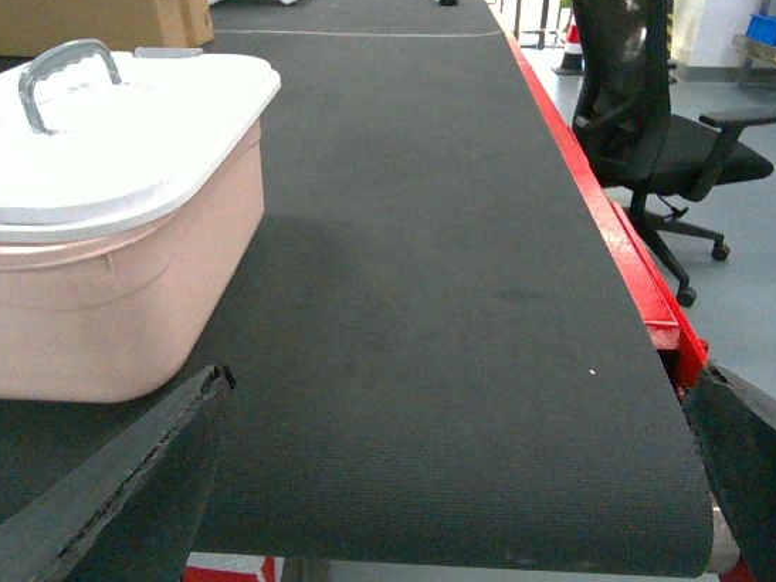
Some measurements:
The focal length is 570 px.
Which way is the box located at (x=98, y=286), left or right of the gripper jaws?
=> left
What's the depth of the box located at (x=98, y=286) in this frame in cm? No need to be exact. Leave out the unit.
=> 31
